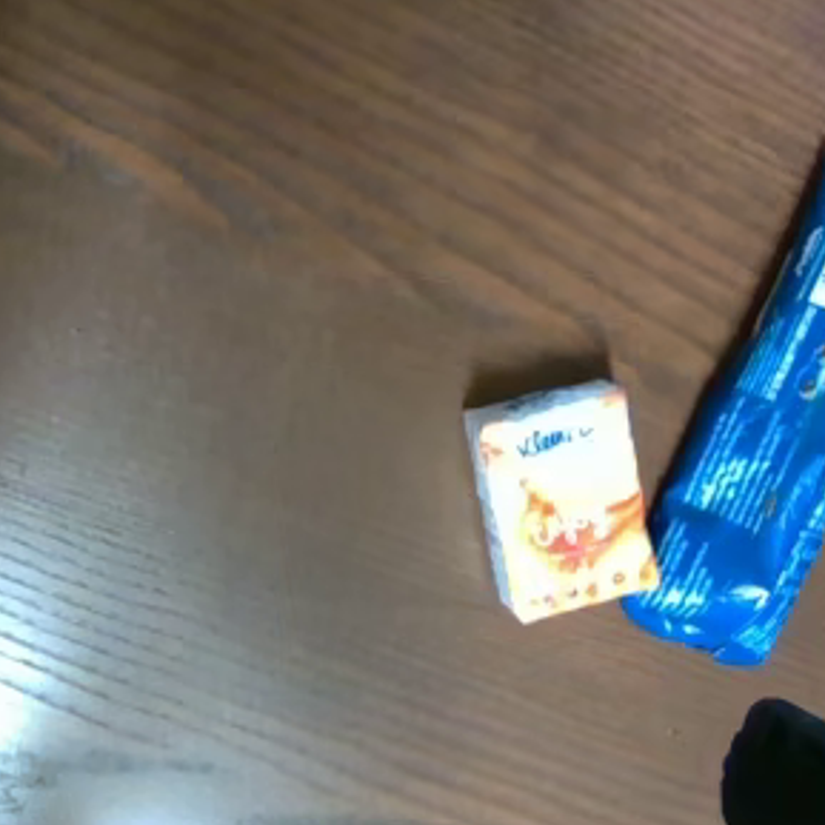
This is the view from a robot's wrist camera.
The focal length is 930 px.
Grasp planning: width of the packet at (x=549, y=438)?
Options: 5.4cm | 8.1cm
5.4cm
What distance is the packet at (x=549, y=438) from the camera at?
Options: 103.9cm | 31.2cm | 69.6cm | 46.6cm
31.2cm
